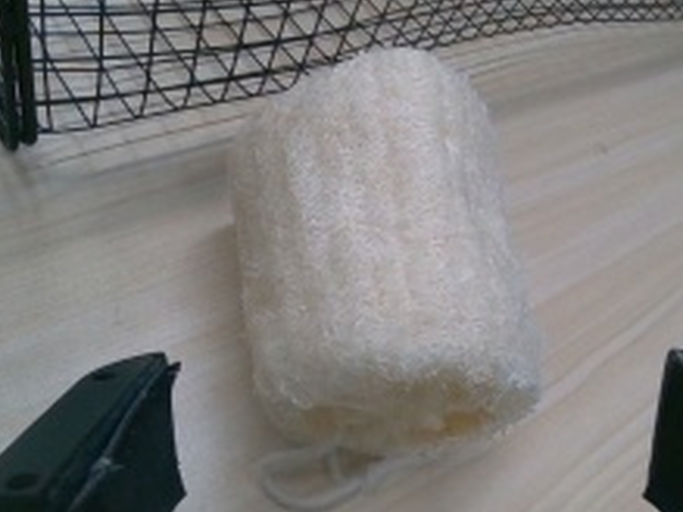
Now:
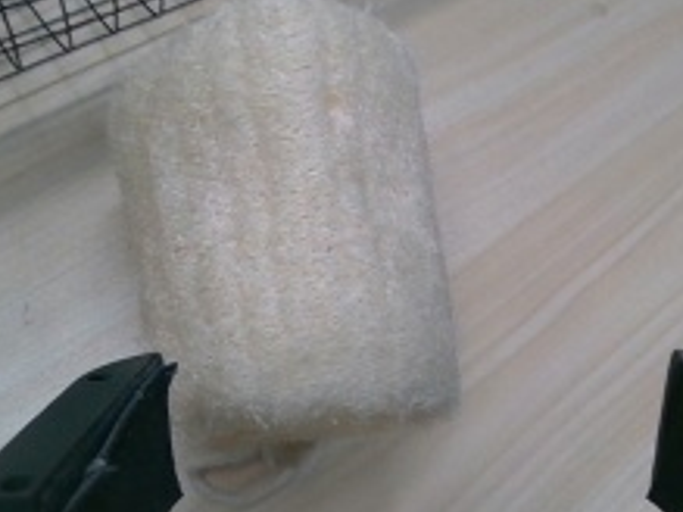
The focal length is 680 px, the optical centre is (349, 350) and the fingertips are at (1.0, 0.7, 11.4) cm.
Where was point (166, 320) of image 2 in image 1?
[298, 287]
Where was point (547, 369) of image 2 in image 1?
[580, 423]
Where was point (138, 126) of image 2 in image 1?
[275, 139]
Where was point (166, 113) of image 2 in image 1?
[306, 128]
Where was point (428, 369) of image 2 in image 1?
[524, 352]
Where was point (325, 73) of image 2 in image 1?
[442, 111]
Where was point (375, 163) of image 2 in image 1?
[474, 188]
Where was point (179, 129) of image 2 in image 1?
[317, 140]
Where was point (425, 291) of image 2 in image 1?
[516, 292]
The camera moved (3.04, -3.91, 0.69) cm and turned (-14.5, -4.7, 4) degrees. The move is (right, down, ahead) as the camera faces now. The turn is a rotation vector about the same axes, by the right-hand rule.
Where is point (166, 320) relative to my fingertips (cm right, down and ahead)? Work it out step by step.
Match in image 1: (298, 287)
Lens distortion: small
With the camera's turn undone = (298, 287) rotated by (14.5, 4.7, -4) degrees = (342, 108)
Shift in y = 108 - 320 = -212 px
Pixels from centre = 108 - 350 = -242 px
Depth = (focal length * move down - pixels from centre * move ahead) / shift = (680 * (-3.91) - (-242) * 0.69) / (-212) = (-2658.8 - (-166.98)) / (-212) = -2491.82 / (-212) = 11.8 cm
Right of the camera = (x - centre x) * depth / focal length = (166 - 349) * 11.8 / 680 = -3.2 cm
Down from the camera = (y - centre y) * depth / focal length = (320 - 350) * 11.8 / 680 = -0.5 cm
From the fingertips = (right, down, depth) - fingertips = (-3.2, -0.5, 11.8) - (1.0, 0.7, 11.4) = (-4.2, -1.2, 0.4) cm
Between the fingers? maybe
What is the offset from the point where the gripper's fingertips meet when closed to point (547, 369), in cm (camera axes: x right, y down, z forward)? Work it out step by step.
Match in image 1: (580, 423)
Lens distortion: small
With the camera's turn undone = (580, 423) rotated by (14.5, 4.7, -4) degrees = (645, 230)
Shift in y = 230 - 369 = -139 px
Pixels from centre = 230 - 350 = -120 px
Depth = (focal length * move down - pixels from centre * move ahead) / shift = (680 * (-3.91) - (-120) * 0.69) / (-139) = (-2658.8 - (-82.8)) / (-139) = -2576 / (-139) = 18.5 cm
Right of the camera = (x - centre x) * depth / focal length = (547 - 349) * 18.5 / 680 = 5.4 cm
Down from the camera = (y - centre y) * depth / focal length = (369 - 350) * 18.5 / 680 = 0.5 cm
From the fingertips = (right, down, depth) - fingertips = (5.4, 0.5, 18.5) - (1.0, 0.7, 11.4) = (4.4, -0.2, 7.1) cm
Between the fingers? no
